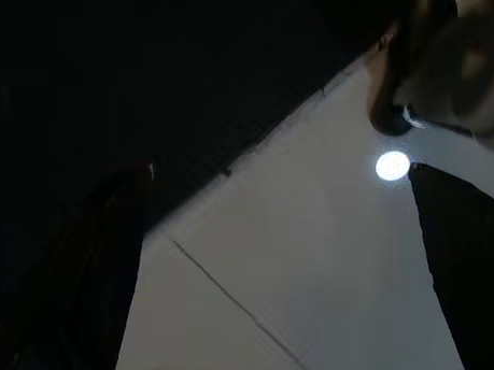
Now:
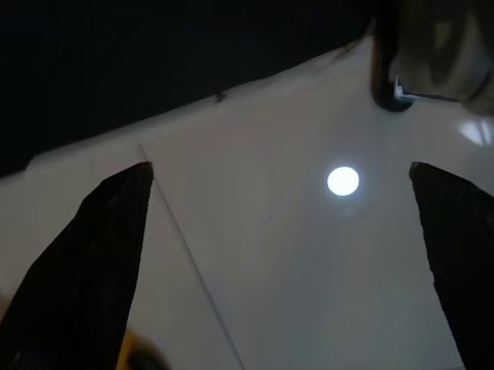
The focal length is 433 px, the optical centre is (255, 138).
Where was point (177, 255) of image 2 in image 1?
[148, 364]
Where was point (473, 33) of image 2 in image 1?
moved
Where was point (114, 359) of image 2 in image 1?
on the gripper
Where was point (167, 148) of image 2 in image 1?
hidden
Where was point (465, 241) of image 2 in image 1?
on the gripper
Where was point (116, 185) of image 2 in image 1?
on the gripper
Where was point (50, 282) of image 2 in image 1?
on the gripper
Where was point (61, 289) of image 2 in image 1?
on the gripper
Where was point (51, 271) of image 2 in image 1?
on the gripper
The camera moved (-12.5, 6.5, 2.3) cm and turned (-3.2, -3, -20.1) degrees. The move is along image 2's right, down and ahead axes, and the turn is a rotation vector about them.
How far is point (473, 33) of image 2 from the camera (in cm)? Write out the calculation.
In image 1: it moved, so can't triangulate
Estimated depth ≈ 21.8 cm
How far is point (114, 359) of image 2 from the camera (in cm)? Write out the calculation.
In image 1: it moves with the camera, so can't triangulate
Estimated depth ≈ 8.1 cm
